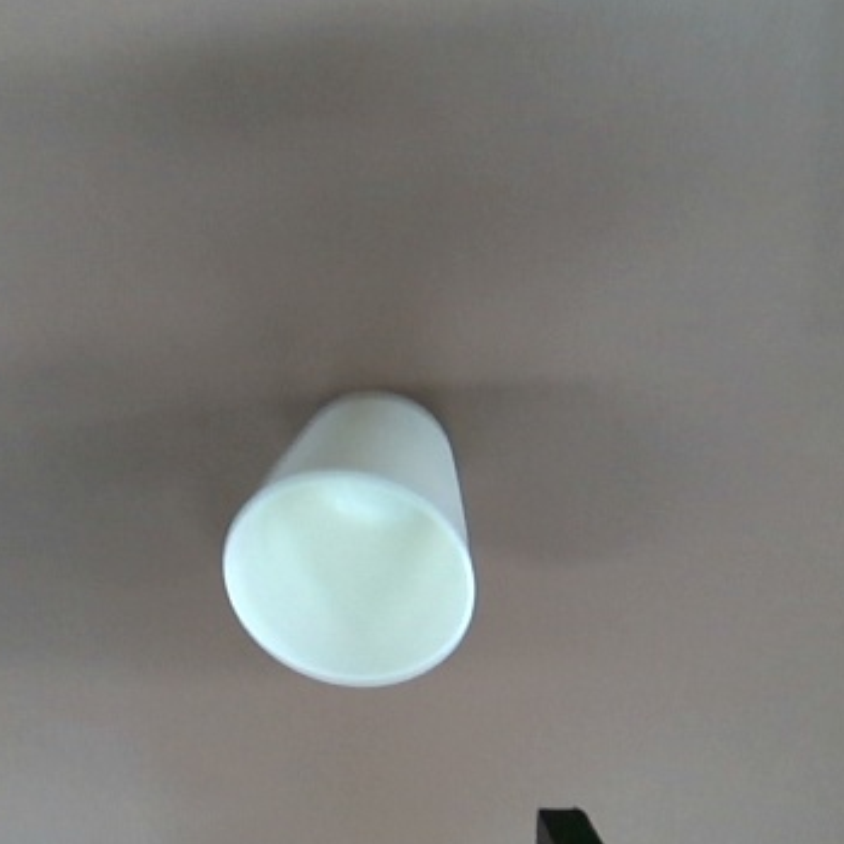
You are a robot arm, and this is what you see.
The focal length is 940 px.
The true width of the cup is 74 millimeters.
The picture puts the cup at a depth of 310 millimeters.
